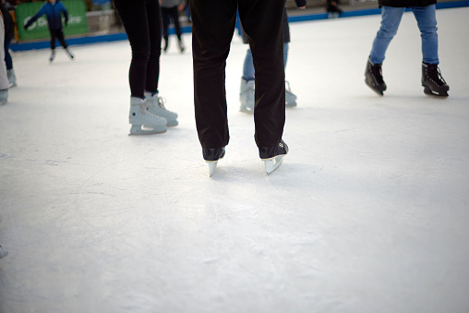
| range to the ice skate @ x=144, y=119 | 4.61 m. |
| z offset pixel x=125, y=12 from pixel x=199, y=245 | 1.05 m. |
| measured distance the skate blade @ x=146, y=130 to the ice skate @ x=144, y=119 | 0.11 m. |
| pixel x=125, y=12 distance from pixel x=17, y=248 | 1.73 m. |
